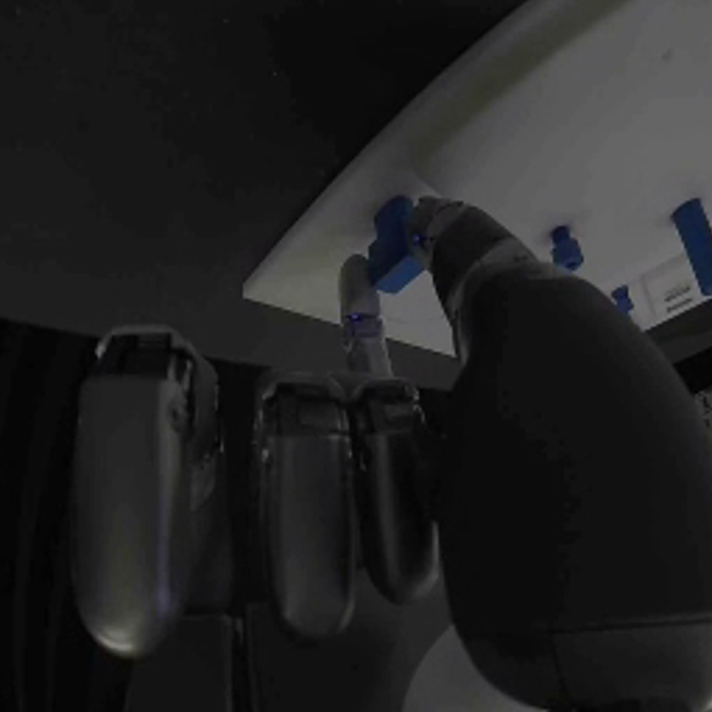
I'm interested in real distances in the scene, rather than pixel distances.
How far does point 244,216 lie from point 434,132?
88mm

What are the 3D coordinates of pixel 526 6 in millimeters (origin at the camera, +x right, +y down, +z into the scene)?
(44, -79, 79)

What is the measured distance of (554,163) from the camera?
109mm

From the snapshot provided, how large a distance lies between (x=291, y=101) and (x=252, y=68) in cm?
1.6

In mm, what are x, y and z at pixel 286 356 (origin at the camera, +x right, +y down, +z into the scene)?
(-53, 0, 286)

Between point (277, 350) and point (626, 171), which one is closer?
point (626, 171)

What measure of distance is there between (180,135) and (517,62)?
11.1cm

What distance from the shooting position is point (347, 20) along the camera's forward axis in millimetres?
90

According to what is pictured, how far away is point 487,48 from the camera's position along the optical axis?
0.088 m

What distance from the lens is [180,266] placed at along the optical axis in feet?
0.586

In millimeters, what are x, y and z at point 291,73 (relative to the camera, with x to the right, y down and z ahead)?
(-22, -68, 103)

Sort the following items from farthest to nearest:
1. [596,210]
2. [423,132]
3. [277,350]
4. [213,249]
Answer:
[277,350]
[213,249]
[596,210]
[423,132]

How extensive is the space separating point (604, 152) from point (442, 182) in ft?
0.196

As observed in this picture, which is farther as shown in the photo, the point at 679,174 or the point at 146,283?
the point at 146,283

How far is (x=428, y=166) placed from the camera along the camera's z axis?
11.0 cm

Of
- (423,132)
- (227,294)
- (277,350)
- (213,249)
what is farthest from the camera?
(277,350)

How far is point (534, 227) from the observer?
0.465 feet

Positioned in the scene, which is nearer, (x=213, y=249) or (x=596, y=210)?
(x=596, y=210)

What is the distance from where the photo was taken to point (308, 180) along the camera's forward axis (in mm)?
141

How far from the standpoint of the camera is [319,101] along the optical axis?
11.3 centimetres

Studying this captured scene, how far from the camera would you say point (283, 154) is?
130mm

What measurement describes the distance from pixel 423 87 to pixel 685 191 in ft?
0.418

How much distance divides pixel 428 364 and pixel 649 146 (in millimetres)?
250
